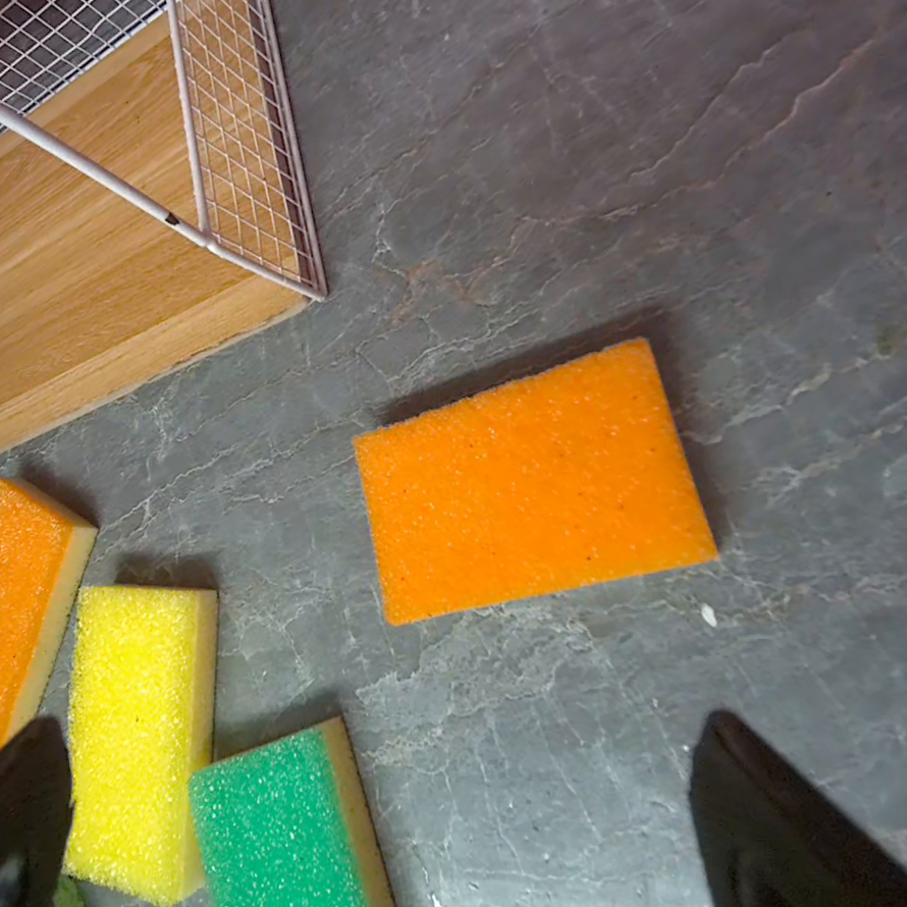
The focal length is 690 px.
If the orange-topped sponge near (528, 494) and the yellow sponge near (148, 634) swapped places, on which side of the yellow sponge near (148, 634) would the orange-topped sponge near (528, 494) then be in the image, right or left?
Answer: left
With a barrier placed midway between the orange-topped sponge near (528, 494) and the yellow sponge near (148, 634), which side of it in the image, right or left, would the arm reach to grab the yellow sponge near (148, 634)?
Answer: left
